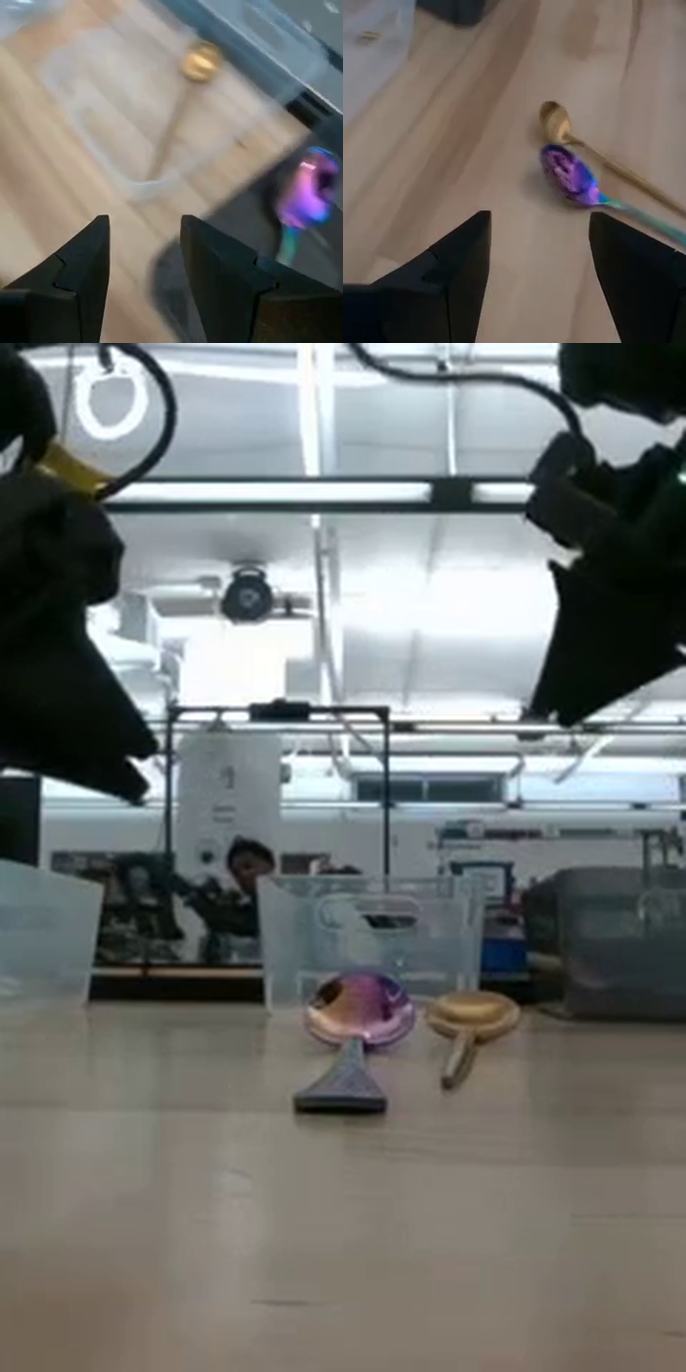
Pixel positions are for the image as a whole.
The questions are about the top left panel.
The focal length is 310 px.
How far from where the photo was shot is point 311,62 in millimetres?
274

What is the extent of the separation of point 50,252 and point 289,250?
0.205 metres

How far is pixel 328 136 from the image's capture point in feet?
1.052

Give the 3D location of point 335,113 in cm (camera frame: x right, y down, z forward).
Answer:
(15.0, -5.5, 31.7)

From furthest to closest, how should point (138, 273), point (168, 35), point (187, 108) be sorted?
point (168, 35) → point (187, 108) → point (138, 273)

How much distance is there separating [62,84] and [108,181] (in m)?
0.123

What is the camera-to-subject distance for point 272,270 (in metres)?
0.072

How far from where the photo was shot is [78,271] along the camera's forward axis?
6.3 cm

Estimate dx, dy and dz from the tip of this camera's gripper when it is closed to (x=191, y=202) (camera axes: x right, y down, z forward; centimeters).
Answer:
(2.4, 0.9, 18.0)

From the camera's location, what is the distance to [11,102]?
0.306m

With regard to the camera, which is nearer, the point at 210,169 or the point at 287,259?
the point at 287,259

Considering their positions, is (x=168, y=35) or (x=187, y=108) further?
(x=168, y=35)

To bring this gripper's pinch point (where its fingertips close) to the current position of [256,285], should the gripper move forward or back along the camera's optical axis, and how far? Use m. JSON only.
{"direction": "back", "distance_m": 0.044}

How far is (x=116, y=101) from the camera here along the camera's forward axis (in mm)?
319

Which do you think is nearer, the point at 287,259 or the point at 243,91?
the point at 287,259

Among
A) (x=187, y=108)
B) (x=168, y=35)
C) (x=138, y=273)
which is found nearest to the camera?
(x=138, y=273)

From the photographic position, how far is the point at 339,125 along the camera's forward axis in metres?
0.316

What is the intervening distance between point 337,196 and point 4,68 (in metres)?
0.360

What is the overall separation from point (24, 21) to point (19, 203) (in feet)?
0.740

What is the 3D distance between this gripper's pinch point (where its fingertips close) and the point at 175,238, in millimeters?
171

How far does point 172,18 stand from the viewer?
36.6cm

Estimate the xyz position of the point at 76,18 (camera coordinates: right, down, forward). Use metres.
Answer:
(-0.113, -0.182, 0.355)

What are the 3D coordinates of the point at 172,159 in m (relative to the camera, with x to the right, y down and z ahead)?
(0.000, -0.011, 0.302)

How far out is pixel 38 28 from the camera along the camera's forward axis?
0.345 m

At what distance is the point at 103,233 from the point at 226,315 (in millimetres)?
38

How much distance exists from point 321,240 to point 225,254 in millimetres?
241

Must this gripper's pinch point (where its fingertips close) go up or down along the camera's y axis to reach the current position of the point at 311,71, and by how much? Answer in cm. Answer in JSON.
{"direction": "up", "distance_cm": 10.3}
